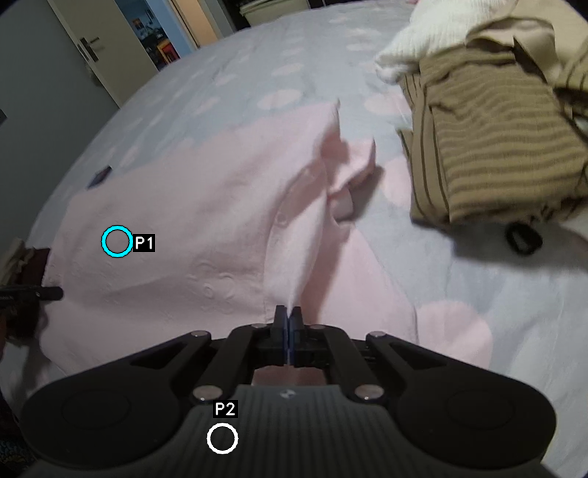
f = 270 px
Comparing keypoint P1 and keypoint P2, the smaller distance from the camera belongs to keypoint P2.
